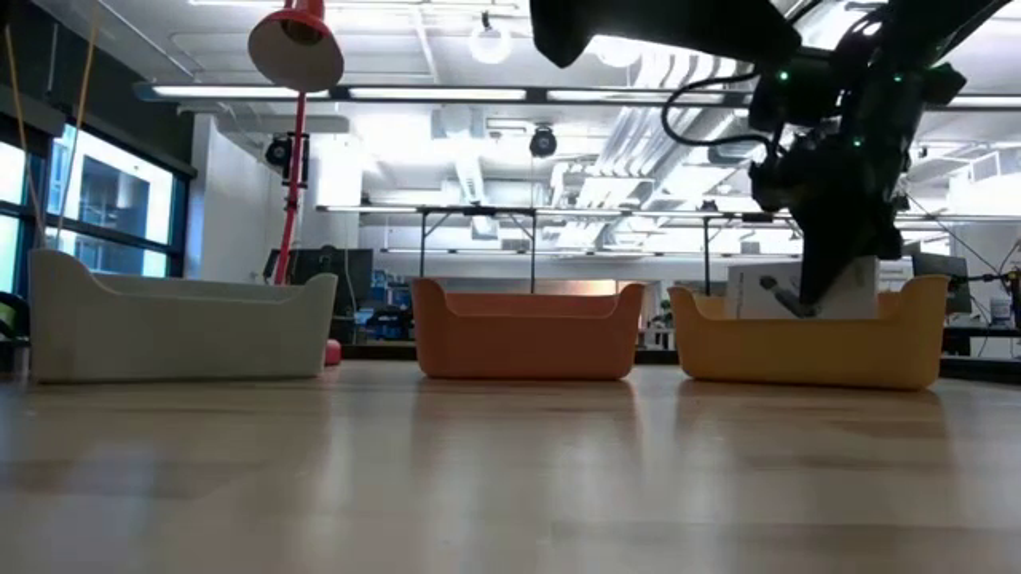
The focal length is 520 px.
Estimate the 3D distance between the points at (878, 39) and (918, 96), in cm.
5.6
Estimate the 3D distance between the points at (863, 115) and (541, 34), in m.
0.340
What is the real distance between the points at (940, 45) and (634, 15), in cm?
40.5
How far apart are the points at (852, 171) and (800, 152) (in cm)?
4.1
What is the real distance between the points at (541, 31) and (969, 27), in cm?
43.1
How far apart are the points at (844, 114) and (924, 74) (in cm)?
5.9
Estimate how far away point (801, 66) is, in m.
0.451
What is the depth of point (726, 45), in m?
0.177
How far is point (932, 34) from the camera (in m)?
0.411
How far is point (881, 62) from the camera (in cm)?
46.1
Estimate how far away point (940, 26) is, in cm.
40.9
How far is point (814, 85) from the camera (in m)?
0.444
